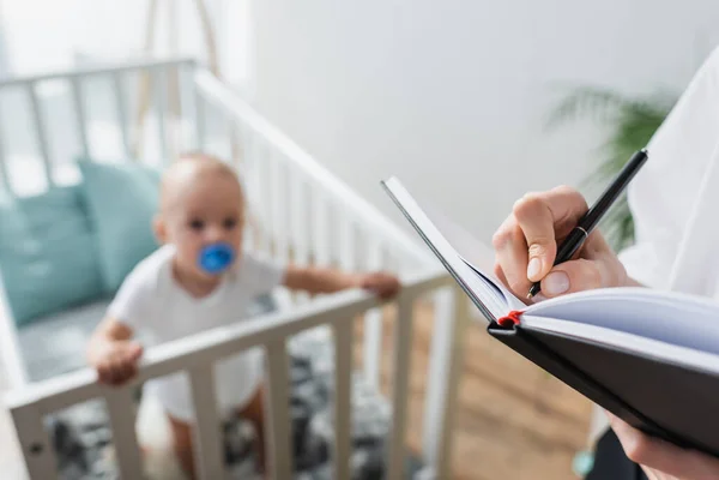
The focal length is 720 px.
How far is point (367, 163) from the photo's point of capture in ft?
6.88

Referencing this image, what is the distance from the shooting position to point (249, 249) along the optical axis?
6.44 ft

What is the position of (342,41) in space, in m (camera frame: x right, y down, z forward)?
(-0.05, -0.57, 2.06)

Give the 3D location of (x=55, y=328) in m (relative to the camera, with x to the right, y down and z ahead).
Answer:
(-0.68, 0.20, 1.60)

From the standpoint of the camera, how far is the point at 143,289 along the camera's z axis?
46.1 inches

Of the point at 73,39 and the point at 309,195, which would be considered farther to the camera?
the point at 73,39

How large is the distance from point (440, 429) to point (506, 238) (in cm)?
89

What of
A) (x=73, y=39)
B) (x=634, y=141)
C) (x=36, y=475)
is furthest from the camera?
(x=73, y=39)

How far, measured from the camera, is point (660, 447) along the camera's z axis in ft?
1.62

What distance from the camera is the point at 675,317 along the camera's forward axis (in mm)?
395

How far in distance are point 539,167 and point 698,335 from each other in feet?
4.55

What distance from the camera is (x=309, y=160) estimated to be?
1.54 m

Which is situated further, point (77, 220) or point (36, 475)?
point (77, 220)

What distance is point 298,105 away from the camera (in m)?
2.26

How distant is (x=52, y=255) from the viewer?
1.67m

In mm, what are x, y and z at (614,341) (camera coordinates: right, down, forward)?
(137, 55, 386)

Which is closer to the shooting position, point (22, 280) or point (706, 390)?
point (706, 390)

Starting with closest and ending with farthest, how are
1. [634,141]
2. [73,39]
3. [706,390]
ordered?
[706,390]
[634,141]
[73,39]

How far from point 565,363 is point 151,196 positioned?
1.45m

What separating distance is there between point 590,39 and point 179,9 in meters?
1.29

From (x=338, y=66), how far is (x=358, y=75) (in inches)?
3.2

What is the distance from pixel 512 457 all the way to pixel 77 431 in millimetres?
949

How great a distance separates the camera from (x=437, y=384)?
1.29 m
